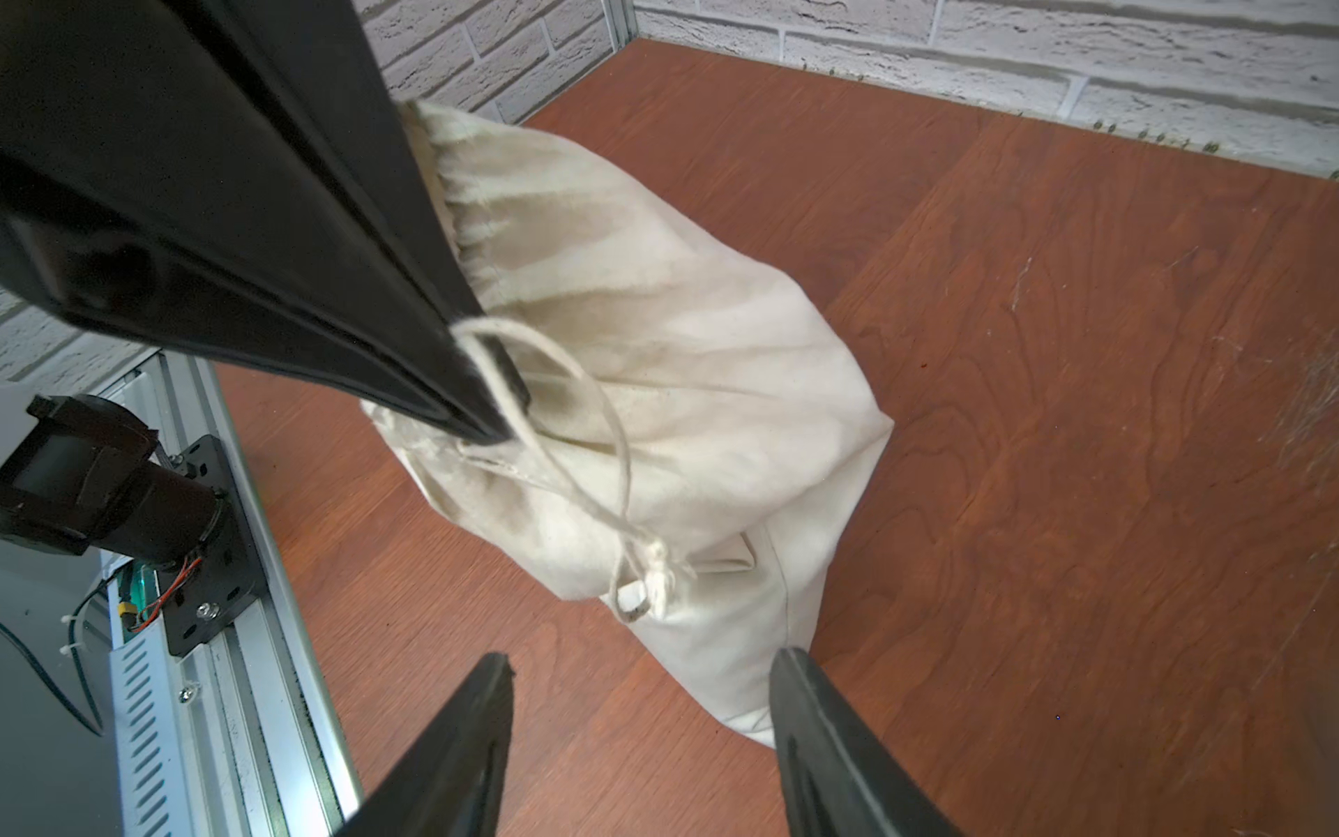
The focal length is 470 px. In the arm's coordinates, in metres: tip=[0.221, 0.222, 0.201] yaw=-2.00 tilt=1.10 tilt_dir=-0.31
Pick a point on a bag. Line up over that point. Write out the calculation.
Bag: at (676, 480)
Spot straight below the gripper: (728, 737)
Offset right in the image ≈ 0.006 m (measured parallel to the ground, though from here the point appears left of the landing spot)
Offset up in the image ≈ 0.044 m
Image right, in the arm's axes = (cos(yaw), sin(yaw)) = (cos(-2.00), sin(-2.00)) = (-0.416, -0.909)
Image up, in the arm's axes = (-sin(yaw), cos(yaw)) = (0.909, -0.416)
Move = offset right * image right + offset up * image up = 0.006 * (-0.416, -0.909) + 0.044 * (0.909, -0.416) = (0.037, -0.024) m
New position = tip + move = (0.221, 0.222) + (0.037, -0.024) = (0.258, 0.198) m
Length of the move = sqrt(0.037^2 + (-0.024)^2) = 0.044 m
Lined up before moving (within 0.02 m)? 0.044 >= 0.02, so no
